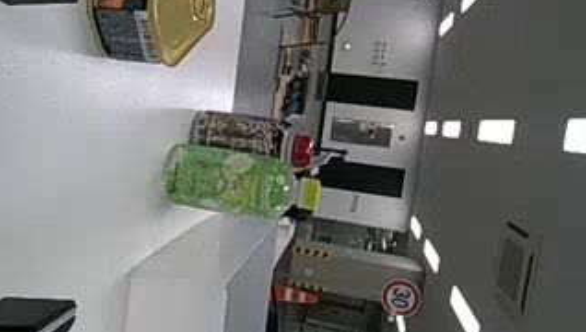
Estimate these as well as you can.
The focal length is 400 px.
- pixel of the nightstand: no nightstand in this image
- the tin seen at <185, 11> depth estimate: 11.1 in
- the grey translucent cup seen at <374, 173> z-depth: no grey translucent cup in this image
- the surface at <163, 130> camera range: 14.7 in
